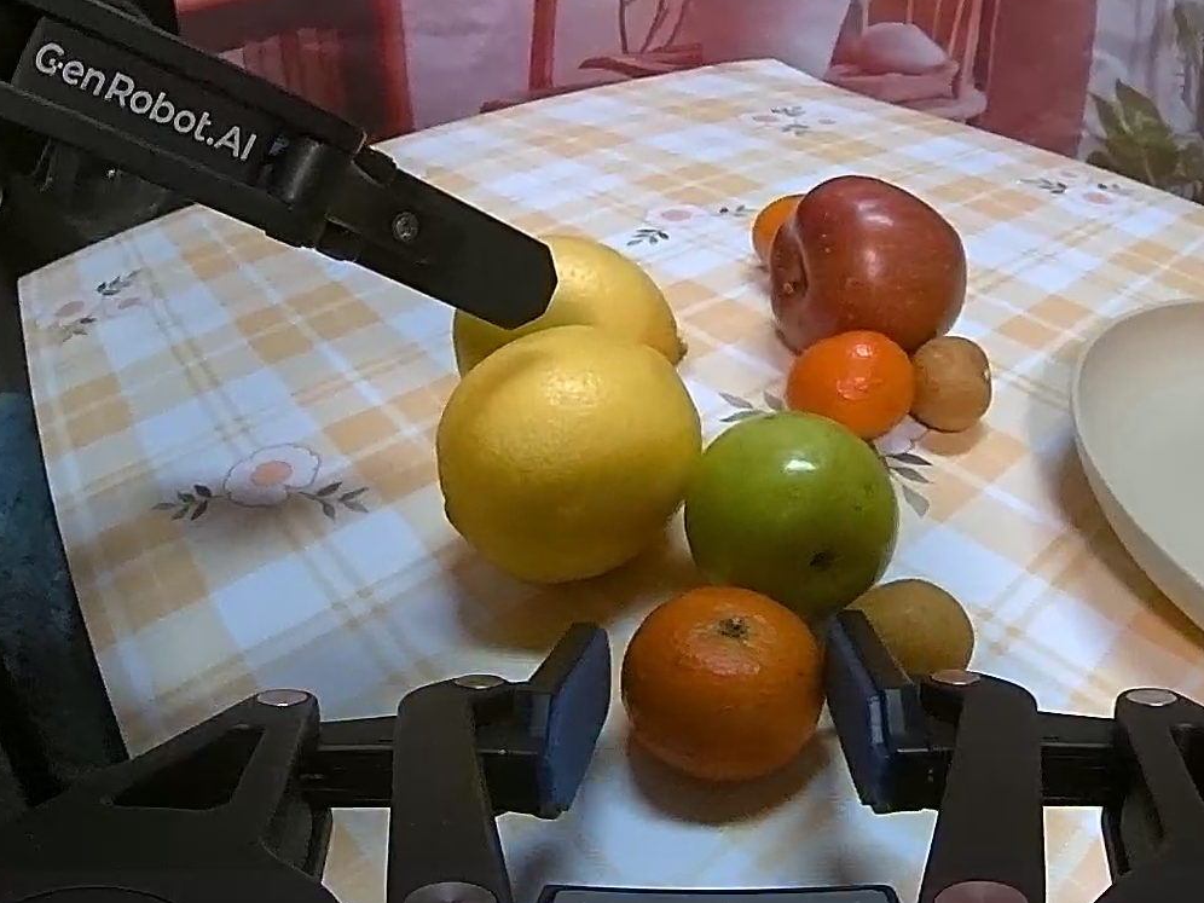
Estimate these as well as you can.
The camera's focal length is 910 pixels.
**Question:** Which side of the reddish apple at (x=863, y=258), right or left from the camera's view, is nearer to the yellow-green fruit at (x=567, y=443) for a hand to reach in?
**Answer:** left

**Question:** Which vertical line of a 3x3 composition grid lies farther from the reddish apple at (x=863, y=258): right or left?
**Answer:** left

